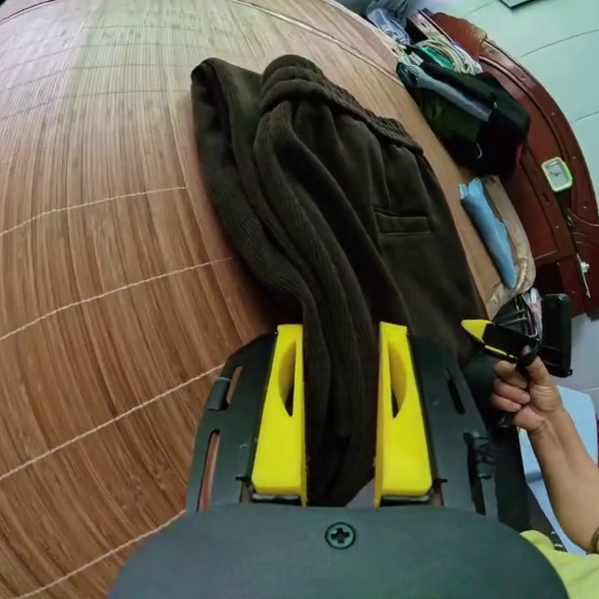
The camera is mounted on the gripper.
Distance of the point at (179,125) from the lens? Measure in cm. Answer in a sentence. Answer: The camera is separated from the point at (179,125) by 19.6 centimetres.
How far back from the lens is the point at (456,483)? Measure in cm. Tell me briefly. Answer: The depth of the point at (456,483) is 5.0 centimetres.
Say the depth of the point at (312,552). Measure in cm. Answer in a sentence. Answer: The estimated depth of the point at (312,552) from the camera is 3.7 centimetres.
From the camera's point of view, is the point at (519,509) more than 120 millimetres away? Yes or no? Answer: yes
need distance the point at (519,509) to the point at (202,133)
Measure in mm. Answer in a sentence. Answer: In the real scene, the point at (519,509) and the point at (202,133) are separated by 611 millimetres, point to point.
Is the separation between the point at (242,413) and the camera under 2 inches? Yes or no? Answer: no
